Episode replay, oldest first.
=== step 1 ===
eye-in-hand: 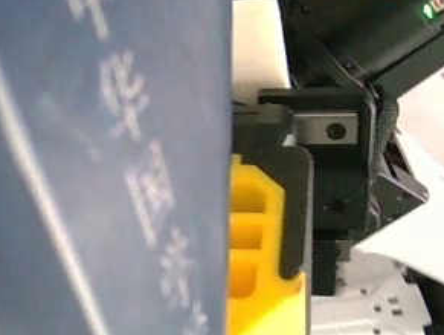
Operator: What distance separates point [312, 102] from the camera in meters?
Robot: 0.194
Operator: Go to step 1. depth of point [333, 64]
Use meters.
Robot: 0.246
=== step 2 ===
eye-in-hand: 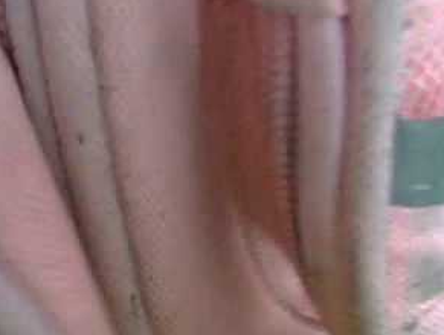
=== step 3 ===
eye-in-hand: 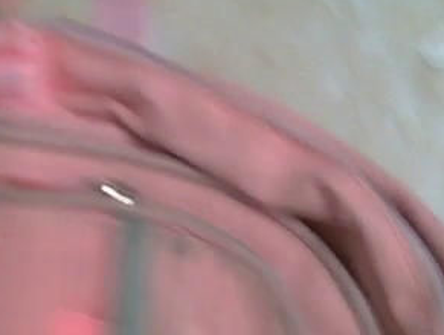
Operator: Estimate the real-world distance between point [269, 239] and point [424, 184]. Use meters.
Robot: 0.060
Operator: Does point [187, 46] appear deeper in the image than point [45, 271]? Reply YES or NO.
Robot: YES
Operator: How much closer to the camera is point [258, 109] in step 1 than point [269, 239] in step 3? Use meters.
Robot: 0.036
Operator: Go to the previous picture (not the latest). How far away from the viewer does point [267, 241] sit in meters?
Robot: 0.091
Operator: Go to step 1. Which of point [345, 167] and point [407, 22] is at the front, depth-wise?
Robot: point [345, 167]
